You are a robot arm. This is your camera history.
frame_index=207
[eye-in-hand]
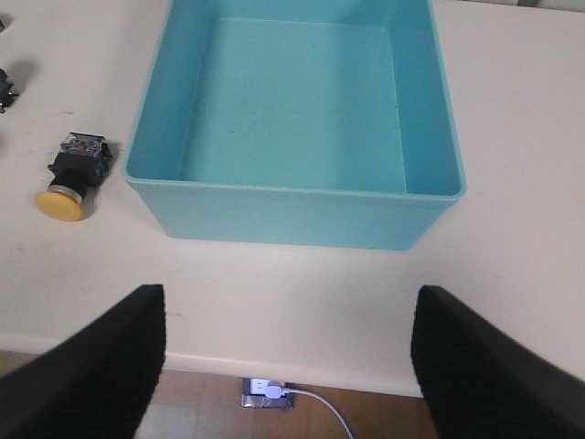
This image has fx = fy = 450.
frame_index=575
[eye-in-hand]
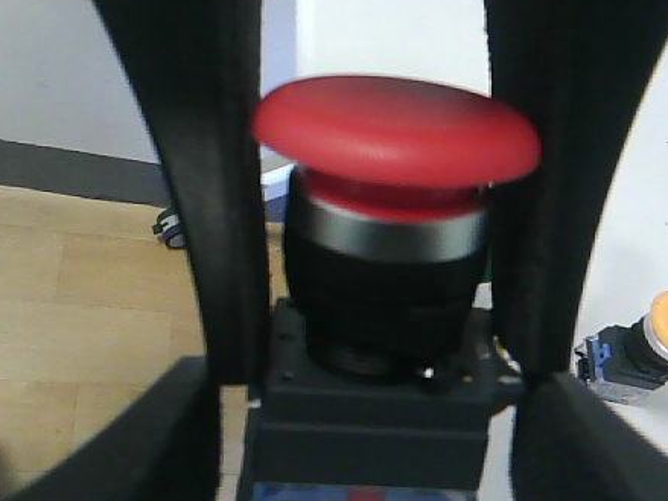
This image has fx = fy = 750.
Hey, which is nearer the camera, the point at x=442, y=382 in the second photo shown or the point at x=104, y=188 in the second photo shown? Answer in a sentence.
The point at x=442, y=382 in the second photo shown and the point at x=104, y=188 in the second photo shown differ in depth, and the closer of them is the point at x=442, y=382 in the second photo shown.

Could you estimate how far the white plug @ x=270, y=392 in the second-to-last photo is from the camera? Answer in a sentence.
The white plug @ x=270, y=392 in the second-to-last photo sits 1.055 meters from the camera.

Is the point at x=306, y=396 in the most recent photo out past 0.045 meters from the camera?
Yes

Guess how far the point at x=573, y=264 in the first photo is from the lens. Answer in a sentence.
Looking through the camera, the point at x=573, y=264 in the first photo is about 0.408 meters away.

